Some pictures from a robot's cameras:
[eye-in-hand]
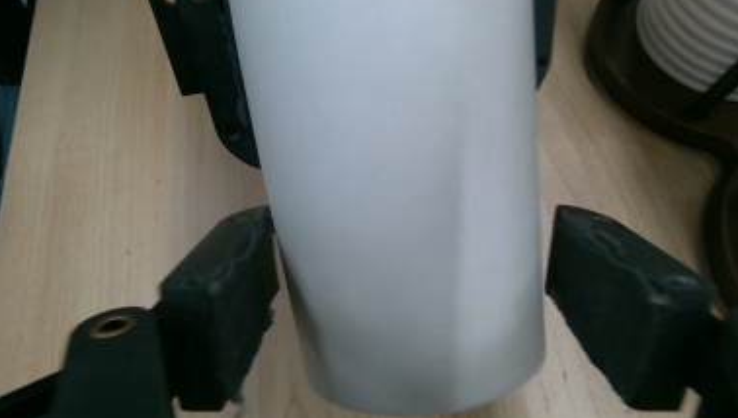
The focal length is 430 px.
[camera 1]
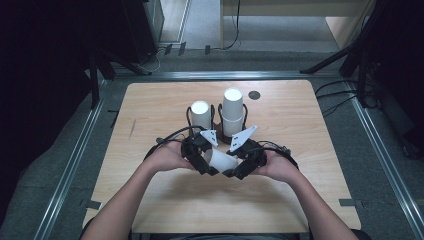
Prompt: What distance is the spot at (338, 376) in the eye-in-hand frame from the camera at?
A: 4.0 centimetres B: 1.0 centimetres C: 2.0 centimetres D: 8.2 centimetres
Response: D

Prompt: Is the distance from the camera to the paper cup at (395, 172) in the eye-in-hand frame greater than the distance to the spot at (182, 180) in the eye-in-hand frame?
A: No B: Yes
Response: A

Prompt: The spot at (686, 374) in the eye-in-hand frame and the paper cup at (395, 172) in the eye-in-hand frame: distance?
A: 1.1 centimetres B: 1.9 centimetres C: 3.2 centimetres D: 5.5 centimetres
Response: D

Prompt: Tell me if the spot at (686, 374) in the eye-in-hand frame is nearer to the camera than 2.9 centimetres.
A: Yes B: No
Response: B

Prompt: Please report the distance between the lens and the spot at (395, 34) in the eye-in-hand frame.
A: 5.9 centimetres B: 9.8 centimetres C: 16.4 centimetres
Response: A

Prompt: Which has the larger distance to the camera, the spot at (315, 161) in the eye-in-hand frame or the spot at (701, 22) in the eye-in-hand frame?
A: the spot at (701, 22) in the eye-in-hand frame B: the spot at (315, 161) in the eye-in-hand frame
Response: A

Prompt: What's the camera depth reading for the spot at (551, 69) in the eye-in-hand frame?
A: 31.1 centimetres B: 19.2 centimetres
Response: B

